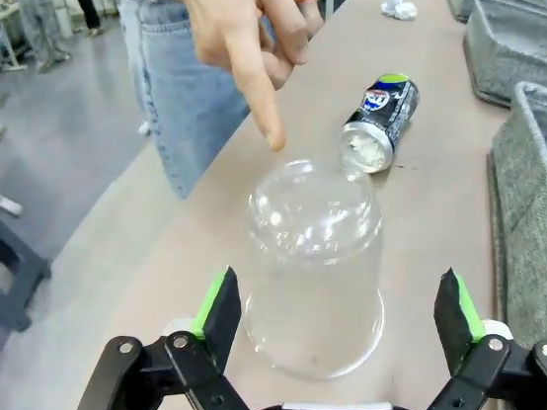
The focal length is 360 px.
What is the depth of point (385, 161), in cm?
32.3
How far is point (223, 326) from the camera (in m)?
0.125
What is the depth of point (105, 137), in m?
1.875
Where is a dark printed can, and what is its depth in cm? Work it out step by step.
Pixel: (371, 133)
Edges: (357, 110), (402, 131)
Size in pixels = sqrt((402 - 357)^2 + (131 - 110)^2) = 50 px
True size: about 4.8 cm
Distance = focal length * true size / size in pixels = 360 * 4.8 / 50 = 34.6 cm
